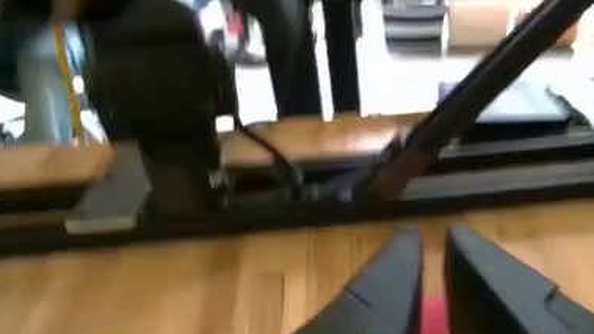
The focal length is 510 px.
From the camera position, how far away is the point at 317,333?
0.205 feet

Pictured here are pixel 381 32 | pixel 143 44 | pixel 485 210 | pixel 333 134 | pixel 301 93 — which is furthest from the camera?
pixel 381 32

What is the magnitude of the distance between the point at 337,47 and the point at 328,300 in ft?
2.900

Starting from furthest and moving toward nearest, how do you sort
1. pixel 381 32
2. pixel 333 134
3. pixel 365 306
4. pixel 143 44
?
pixel 381 32 > pixel 333 134 > pixel 143 44 > pixel 365 306

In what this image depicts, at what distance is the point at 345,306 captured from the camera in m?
0.069

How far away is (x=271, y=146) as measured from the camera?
1.500ft

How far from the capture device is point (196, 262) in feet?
1.227

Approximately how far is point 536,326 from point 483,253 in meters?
0.025

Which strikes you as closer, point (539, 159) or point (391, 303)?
point (391, 303)

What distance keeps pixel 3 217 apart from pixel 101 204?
0.087 m

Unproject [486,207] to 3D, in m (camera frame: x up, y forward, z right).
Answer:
(-0.031, 0.371, 0.145)

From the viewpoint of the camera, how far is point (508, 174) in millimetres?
382

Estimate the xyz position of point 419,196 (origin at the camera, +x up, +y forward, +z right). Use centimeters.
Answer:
(-2.2, 37.1, 9.2)

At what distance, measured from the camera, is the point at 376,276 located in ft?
0.256

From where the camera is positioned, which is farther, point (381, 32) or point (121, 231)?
point (381, 32)

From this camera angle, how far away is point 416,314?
0.237 feet

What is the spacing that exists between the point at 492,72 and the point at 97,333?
0.984 feet

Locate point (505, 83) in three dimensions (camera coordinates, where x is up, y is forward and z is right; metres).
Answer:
(0.055, 0.321, 0.139)

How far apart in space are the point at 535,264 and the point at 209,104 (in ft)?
0.782

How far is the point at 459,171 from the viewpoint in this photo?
1.299 ft

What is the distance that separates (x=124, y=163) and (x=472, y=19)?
2499 mm

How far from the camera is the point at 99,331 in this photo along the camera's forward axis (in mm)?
334

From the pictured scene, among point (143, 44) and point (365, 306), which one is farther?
point (143, 44)
